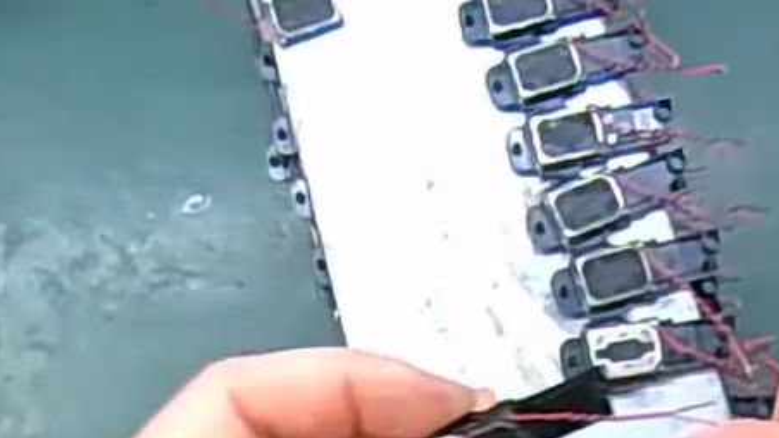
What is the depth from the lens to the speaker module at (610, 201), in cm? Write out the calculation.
Opposite edges: (527, 232), (685, 167)
Actual span parallel to the image plane ~ 4.0 cm
Apparent span = sqrt((685 - 527)**2 + (232 - 167)**2) = 171 px
Focal length ~ 1180 px
Distance = focal length * actual span / apparent span = 1180 * 4.0 / 171 = 27.6 cm
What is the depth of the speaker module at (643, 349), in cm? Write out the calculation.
Opposite edges: (559, 357), (726, 344)
Actual span parallel to the image plane ~ 3.8 cm
Apparent span = sqrt((726 - 559)**2 + (357 - 344)**2) = 168 px
Distance = focal length * actual span / apparent span = 1180 * 3.8 / 168 = 26.7 cm
